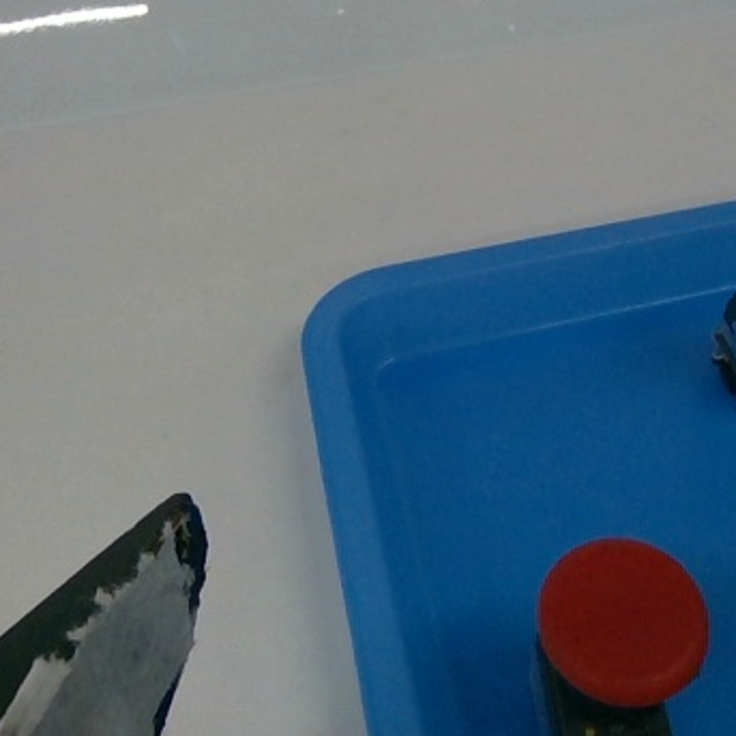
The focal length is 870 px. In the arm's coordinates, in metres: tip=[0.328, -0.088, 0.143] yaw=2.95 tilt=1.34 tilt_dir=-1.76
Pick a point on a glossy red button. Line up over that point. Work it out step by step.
Glossy red button: pixel (623, 619)
Spot straight below the gripper: below the picture
Error right in the picture: about 0.018 m
Error up in the picture: about 0.037 m
Picture right, in the arm's axes = (cos(yaw), sin(yaw)) = (cos(2.95), sin(2.95)) = (-0.982, 0.190)
Picture up, in the arm's axes = (-sin(yaw), cos(yaw)) = (-0.190, -0.982)
Move = error right * picture right + error up * picture up = 0.018 * (-0.982, 0.190) + 0.037 * (-0.190, -0.982) = (-0.025, -0.033) m
Goal = tip + move = (0.328, -0.088) + (-0.025, -0.033) = (0.303, -0.121) m
Length of the move = sqrt((-0.025)^2 + (-0.033)^2) = 0.041 m
Lined up already (within 0.02 m)? 0.041 >= 0.02, so no
